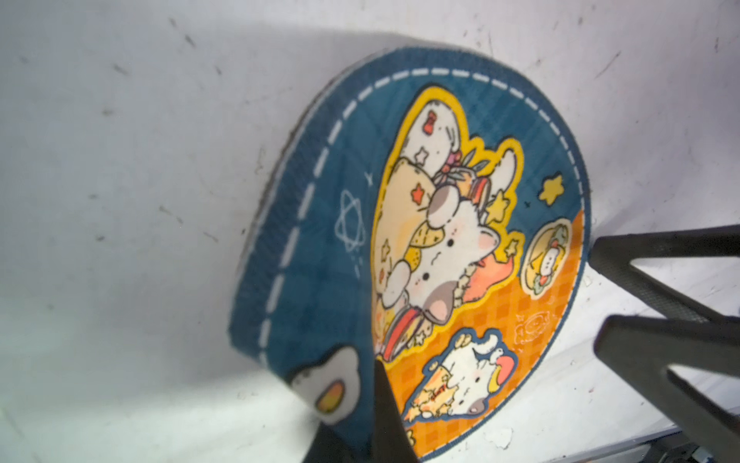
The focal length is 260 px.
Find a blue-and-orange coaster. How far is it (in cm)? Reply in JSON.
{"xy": [420, 234], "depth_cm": 9.5}
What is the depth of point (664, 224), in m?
0.145
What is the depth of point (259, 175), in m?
0.074
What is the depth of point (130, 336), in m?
0.077
